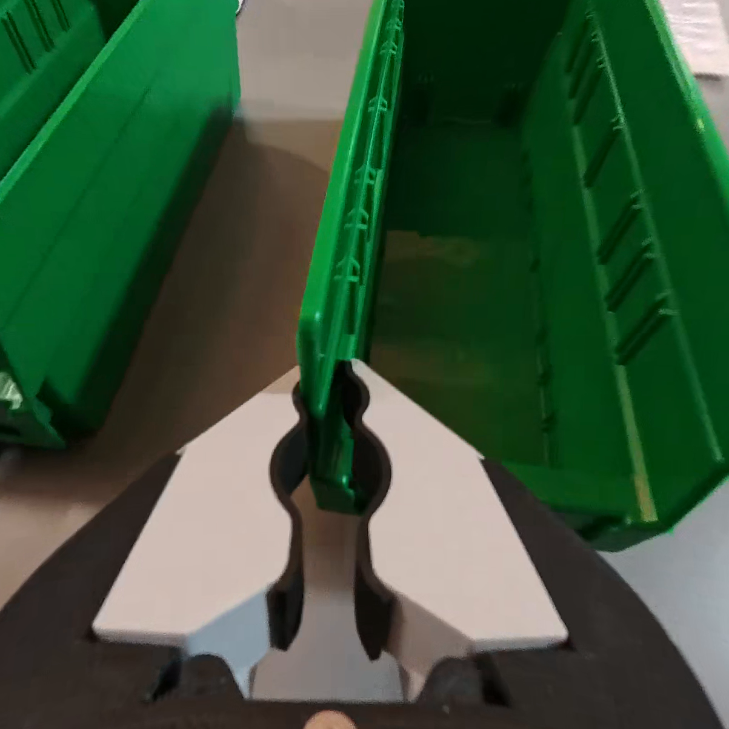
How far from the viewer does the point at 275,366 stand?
22.0 centimetres

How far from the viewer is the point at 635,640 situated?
63mm

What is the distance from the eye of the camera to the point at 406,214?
28.0cm

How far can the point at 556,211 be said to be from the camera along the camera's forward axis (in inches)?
9.47

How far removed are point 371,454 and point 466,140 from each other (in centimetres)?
27.8

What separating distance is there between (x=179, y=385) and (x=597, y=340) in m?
0.17

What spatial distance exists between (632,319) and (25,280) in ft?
0.60

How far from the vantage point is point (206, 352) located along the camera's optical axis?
0.22 metres

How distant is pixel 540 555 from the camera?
0.244 ft

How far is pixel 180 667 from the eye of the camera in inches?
2.22

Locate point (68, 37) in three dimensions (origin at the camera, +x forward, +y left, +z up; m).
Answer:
(0.282, 0.169, 0.183)

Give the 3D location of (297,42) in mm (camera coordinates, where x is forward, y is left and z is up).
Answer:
(398, 55, 246)

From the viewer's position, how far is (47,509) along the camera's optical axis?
0.17 m

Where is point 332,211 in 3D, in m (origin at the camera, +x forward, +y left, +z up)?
(0.124, 0.009, 0.037)

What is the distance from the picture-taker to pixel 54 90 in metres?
0.27
